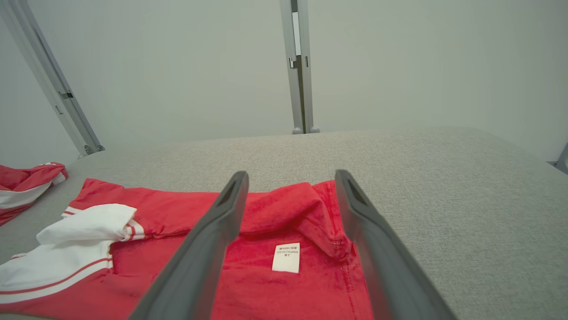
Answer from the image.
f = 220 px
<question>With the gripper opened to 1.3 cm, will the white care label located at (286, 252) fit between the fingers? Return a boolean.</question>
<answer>false</answer>
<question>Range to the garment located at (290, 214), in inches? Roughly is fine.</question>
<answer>9 in</answer>
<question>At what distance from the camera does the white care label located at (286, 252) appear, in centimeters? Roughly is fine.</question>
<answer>22 cm</answer>
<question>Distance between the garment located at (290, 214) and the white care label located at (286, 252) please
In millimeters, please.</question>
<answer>39 mm</answer>
